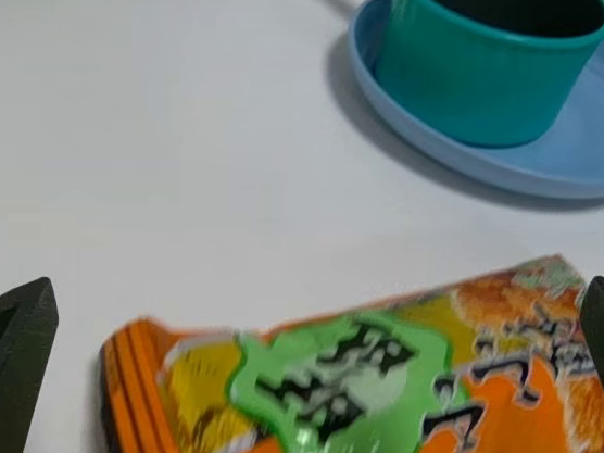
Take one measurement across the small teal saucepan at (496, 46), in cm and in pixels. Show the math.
Physical size ≈ 10.0 cm
Endpoints: (386, 31), (588, 59)
Apparent size = sqrt((588 - 386)^2 + (59 - 31)^2) = 204 px
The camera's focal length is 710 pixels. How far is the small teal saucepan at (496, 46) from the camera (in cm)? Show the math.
Distance = focal length * physical size / apparent size = 710 * 10.0 / 204 = 34.8 cm
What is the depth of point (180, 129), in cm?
35.7
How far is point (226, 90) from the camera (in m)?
0.39
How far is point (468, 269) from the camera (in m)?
0.32
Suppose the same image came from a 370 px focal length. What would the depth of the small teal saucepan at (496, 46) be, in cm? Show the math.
Distance = focal length * physical size / apparent size = 370 * 10.0 / 204 = 18.1 cm
